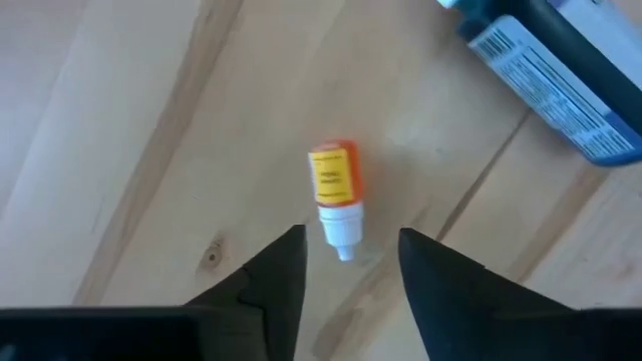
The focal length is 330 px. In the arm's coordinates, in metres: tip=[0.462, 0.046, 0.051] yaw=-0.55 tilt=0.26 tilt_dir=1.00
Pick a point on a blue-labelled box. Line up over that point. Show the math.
Blue-labelled box: at (562, 80)
Where the gripper would land: (350, 230)
Offset right in the picture: about 0.066 m
Offset up in the picture: about 0.052 m
Picture right, in the arm's axes = (cos(yaw), sin(yaw)) = (cos(-0.55), sin(-0.55)) = (0.853, -0.523)
Picture up, in the arm's axes = (-sin(yaw), cos(yaw)) = (0.523, 0.853)
Move = offset right * picture right + offset up * picture up = 0.066 * (0.853, -0.523) + 0.052 * (0.523, 0.853) = (0.083, 0.010) m
Goal = tip + move = (0.462, 0.046) + (0.083, 0.010) = (0.545, 0.056) m
Length of the move = sqrt(0.083^2 + 0.010^2) = 0.084 m
Lined up to begin with (within 0.02 m)? 0.084 >= 0.02, so no
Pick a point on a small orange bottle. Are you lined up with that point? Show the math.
Small orange bottle: at (335, 196)
Where the gripper would land: (350, 230)
Offset right in the picture: about -0.006 m
Offset up in the picture: about 0.013 m
Picture right, in the arm's axes = (cos(yaw), sin(yaw)) = (cos(-0.55), sin(-0.55)) = (0.853, -0.523)
Picture up, in the arm's axes = (-sin(yaw), cos(yaw)) = (0.523, 0.853)
Move = offset right * picture right + offset up * picture up = -0.006 * (0.853, -0.523) + 0.013 * (0.523, 0.853) = (0.002, 0.014) m
Goal = tip + move = (0.462, 0.046) + (0.002, 0.014) = (0.464, 0.060) m
Length of the move = sqrt(0.002^2 + 0.014^2) = 0.014 m
Lined up (within 0.02 m)? 0.014 < 0.02, so yes
